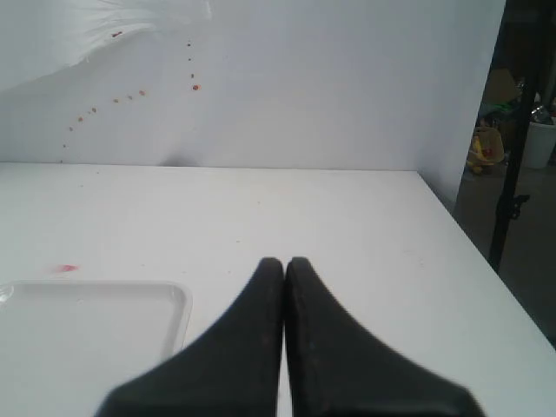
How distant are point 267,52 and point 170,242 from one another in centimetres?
31.6

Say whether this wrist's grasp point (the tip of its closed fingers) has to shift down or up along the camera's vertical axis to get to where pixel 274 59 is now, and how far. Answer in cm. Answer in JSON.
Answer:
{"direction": "up", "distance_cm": 23.2}

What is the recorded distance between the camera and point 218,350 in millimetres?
70

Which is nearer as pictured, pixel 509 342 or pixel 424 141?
pixel 509 342

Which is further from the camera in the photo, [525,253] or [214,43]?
[525,253]

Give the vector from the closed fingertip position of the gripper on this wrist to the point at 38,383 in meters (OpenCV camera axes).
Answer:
(-0.187, 0.116, 0.216)

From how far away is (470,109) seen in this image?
0.67m

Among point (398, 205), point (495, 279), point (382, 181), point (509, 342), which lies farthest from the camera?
point (382, 181)

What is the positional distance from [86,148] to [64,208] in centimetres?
15.8

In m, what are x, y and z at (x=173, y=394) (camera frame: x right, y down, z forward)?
(-0.013, 0.025, 0.054)

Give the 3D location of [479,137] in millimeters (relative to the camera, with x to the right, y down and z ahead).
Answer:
(1163, -308, 2486)

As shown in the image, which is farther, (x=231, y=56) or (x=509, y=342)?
(x=231, y=56)

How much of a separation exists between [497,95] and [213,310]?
9.896 ft

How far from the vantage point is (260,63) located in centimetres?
64.9

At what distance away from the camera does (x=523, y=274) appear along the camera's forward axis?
1594 millimetres

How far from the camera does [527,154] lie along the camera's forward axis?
2487 mm

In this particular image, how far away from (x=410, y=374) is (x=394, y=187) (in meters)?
0.64

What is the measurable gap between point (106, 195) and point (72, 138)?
14.6cm

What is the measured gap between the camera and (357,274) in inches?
18.55

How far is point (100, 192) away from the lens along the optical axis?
0.64 m

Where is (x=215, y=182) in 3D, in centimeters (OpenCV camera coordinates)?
(-9.9, -1.5, 68.3)

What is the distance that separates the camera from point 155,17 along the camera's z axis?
60.9 cm

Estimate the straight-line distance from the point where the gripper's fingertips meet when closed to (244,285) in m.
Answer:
0.34

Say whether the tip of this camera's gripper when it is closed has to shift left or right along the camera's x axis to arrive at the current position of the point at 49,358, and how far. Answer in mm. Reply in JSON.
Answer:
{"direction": "left", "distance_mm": 190}

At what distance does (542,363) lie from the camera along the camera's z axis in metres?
0.36

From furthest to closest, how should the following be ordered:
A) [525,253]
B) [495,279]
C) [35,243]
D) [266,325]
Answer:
1. [525,253]
2. [35,243]
3. [495,279]
4. [266,325]

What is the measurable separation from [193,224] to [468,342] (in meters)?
0.34
